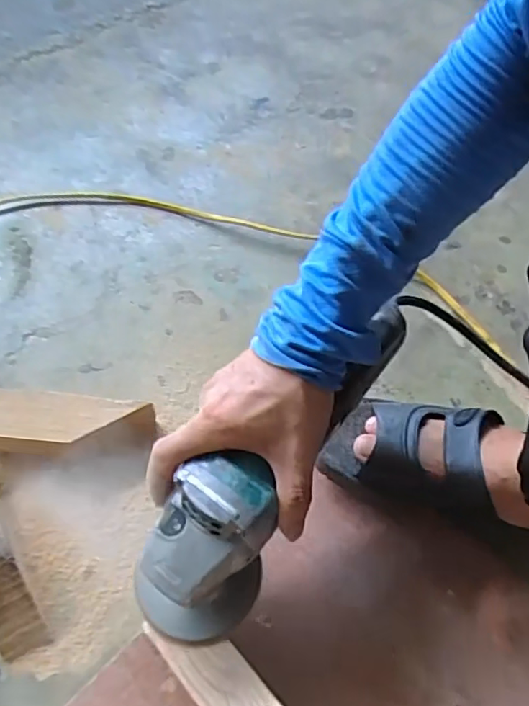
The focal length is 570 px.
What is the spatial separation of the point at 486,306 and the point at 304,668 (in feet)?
1.44

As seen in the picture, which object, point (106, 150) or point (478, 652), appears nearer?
point (478, 652)

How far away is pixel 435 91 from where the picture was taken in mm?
334

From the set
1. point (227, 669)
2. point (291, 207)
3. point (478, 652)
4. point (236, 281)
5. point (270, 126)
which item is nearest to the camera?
point (227, 669)

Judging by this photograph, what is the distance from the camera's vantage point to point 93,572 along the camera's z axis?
0.48 meters

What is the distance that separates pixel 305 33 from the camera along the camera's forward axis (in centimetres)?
99.1

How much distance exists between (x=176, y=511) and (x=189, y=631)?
0.09 metres

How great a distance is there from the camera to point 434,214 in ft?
1.14

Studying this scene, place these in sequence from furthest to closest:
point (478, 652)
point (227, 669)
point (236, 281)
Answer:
point (236, 281)
point (478, 652)
point (227, 669)

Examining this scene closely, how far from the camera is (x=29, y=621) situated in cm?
44.1

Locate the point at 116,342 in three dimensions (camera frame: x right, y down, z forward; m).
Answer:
(-0.157, -0.012, 0.606)

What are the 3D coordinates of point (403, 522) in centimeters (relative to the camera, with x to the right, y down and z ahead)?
(12.3, 14.9, 50.3)

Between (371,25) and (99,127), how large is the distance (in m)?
0.54

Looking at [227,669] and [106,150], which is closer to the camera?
[227,669]

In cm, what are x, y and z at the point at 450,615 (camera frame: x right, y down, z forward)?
(15.3, 21.4, 46.6)

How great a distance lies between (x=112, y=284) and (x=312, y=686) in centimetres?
44.8

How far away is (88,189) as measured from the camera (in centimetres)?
73.6

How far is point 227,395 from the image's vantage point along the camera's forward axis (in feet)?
1.23

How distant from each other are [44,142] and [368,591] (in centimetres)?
70.5

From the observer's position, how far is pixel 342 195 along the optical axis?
0.75 m

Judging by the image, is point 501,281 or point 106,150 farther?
point 106,150

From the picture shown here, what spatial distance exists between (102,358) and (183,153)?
13.48 inches

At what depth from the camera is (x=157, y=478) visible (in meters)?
0.39
